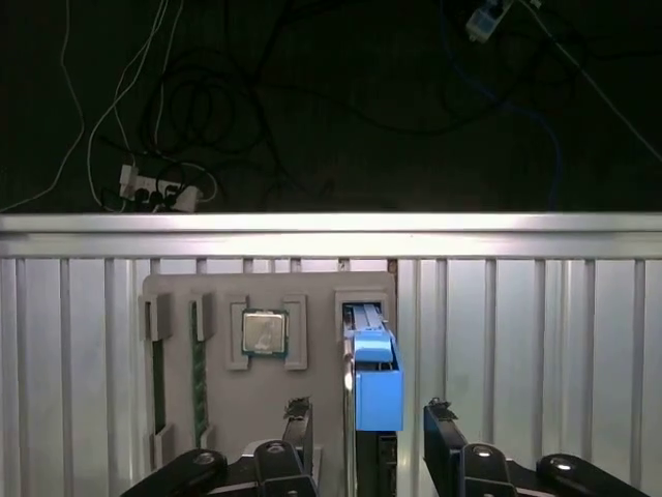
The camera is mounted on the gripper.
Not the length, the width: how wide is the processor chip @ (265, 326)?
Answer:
I'd estimate 0.034 metres.
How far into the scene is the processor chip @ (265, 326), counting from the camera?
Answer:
That's 0.321 metres.
